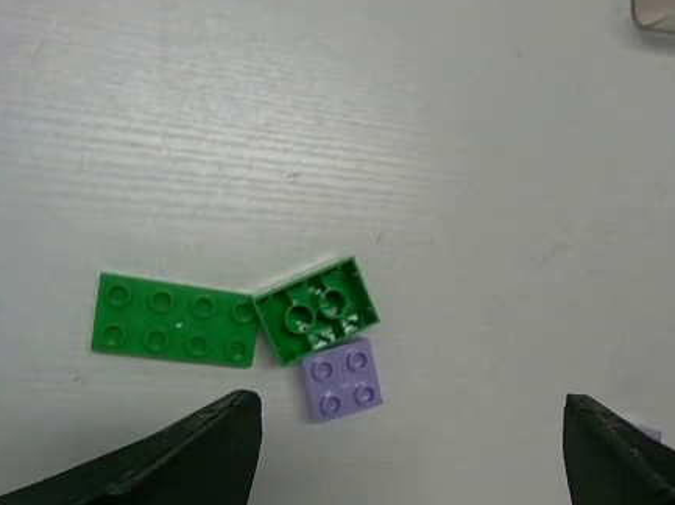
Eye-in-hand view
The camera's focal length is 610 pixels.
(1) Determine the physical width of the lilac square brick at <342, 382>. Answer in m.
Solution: 0.033 m
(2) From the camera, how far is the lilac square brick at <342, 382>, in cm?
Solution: 27.2 cm
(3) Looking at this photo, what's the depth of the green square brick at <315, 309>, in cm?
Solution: 26.7 cm
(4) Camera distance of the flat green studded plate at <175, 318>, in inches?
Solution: 9.9 in
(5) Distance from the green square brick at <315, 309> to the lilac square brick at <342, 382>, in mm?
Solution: 34 mm
